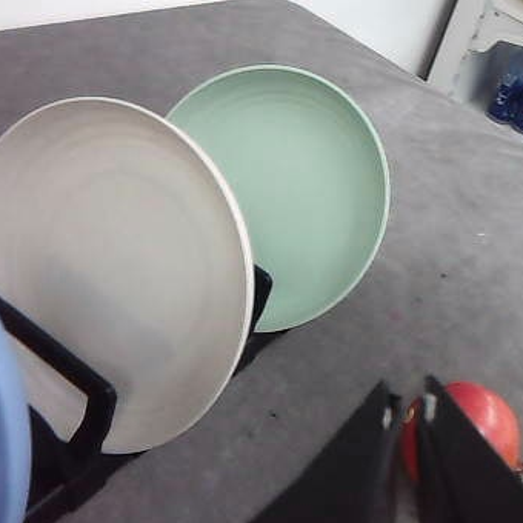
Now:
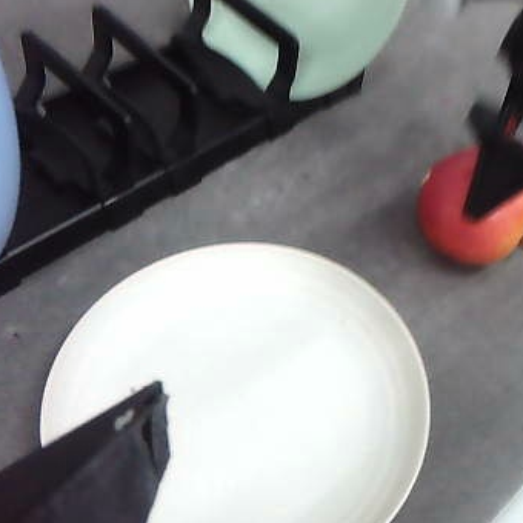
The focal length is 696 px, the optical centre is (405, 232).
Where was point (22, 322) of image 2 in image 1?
out of view
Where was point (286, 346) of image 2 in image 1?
out of view
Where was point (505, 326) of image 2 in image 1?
out of view
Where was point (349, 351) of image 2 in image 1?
out of view
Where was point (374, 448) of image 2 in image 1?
out of view
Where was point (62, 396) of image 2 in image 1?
out of view
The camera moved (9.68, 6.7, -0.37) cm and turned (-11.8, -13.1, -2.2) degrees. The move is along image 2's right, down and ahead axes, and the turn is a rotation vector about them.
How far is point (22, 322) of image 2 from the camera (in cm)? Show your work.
Match in image 1: out of view, so can't triangulate
Estimated depth: about 41.0 cm
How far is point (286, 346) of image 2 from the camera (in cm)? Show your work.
Match in image 1: out of view, so can't triangulate
Estimated depth: about 43.1 cm
